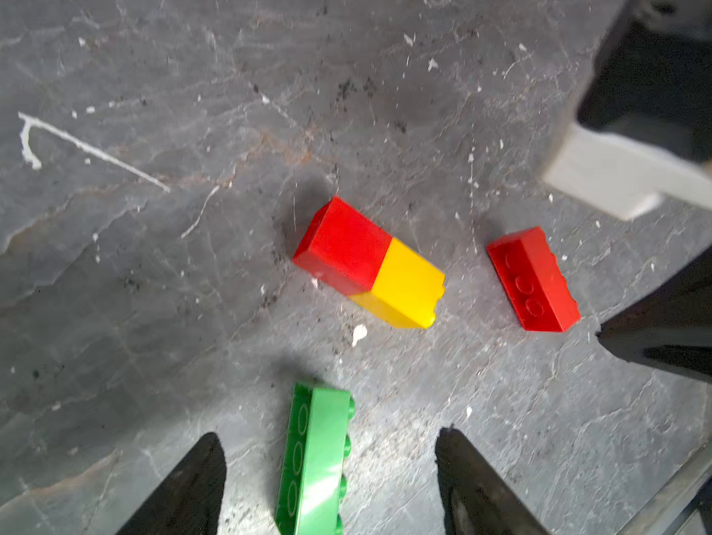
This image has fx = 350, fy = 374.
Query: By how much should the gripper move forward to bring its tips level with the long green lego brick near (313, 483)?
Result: Approx. 1.3 inches
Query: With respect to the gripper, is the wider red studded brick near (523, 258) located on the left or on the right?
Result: Right
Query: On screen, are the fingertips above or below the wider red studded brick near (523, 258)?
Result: Below
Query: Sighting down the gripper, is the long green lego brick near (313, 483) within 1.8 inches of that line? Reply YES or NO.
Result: NO
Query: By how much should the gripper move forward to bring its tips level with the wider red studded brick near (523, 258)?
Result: Approx. 5.8 inches
